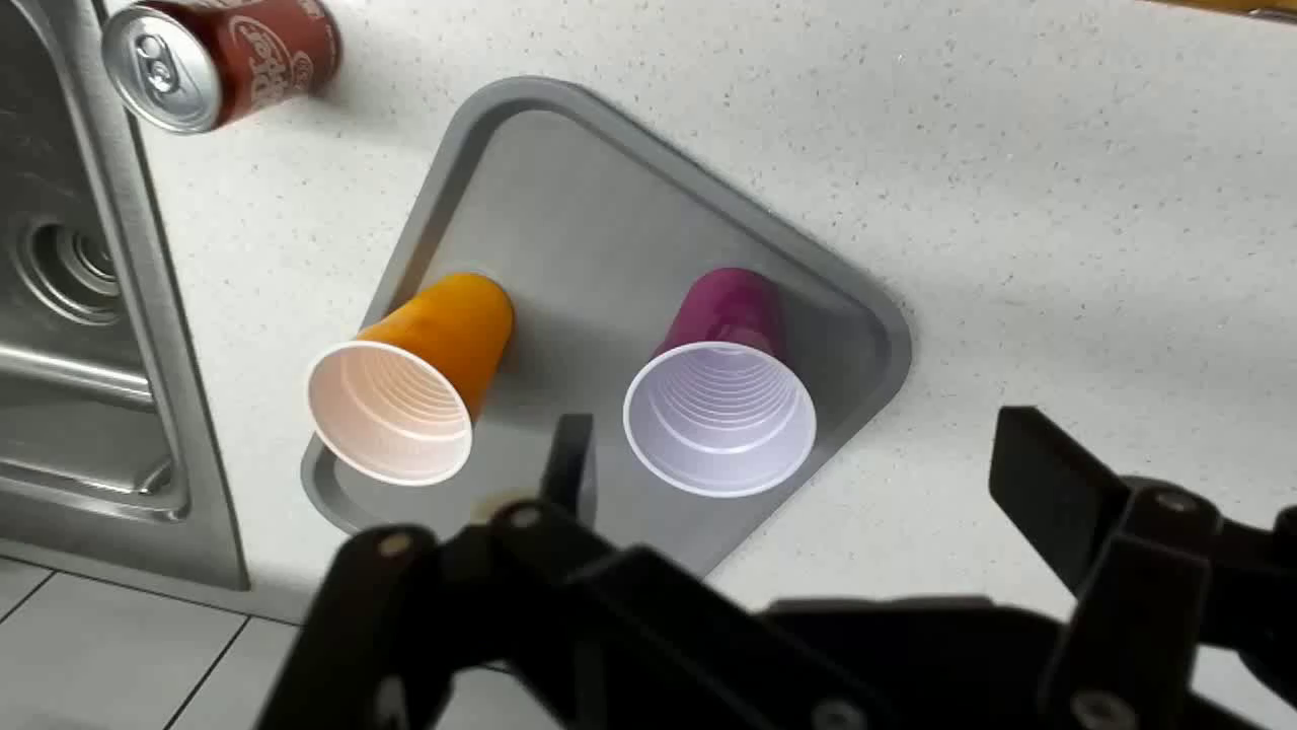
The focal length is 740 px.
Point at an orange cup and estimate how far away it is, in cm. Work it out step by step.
Position in the image: (398, 383)
Edges: (368, 475), (434, 284)
Size in the image = √((434 − 368)² + (475 − 284)²) = 202 px
Physical size ≈ 11.6 cm
Distance from the camera = focal length × physical size / size in the image = 740 × 11.6 / 202 = 42.5 cm
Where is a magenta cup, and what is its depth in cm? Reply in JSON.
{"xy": [717, 412], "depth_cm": 41.3}
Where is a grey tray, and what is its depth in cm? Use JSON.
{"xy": [564, 206], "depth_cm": 43.7}
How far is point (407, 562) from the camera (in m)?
0.101
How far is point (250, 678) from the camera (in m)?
0.665
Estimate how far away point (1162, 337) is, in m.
0.425
